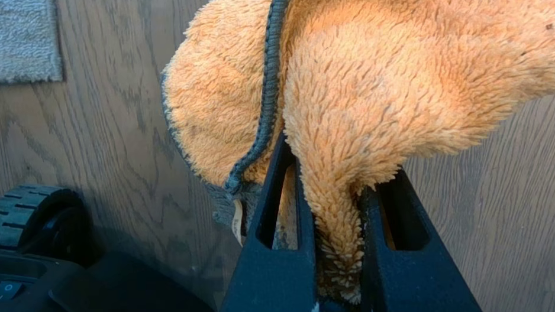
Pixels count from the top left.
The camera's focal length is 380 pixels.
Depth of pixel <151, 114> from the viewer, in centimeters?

49.1 centimeters or so.

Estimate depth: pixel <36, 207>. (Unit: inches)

17.6 inches or so.

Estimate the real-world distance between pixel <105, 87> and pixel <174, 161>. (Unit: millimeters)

124 millimeters or so.

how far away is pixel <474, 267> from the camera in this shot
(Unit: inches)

Its depth is about 21.2 inches.

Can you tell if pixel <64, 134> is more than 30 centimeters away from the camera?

yes

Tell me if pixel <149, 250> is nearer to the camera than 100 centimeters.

yes

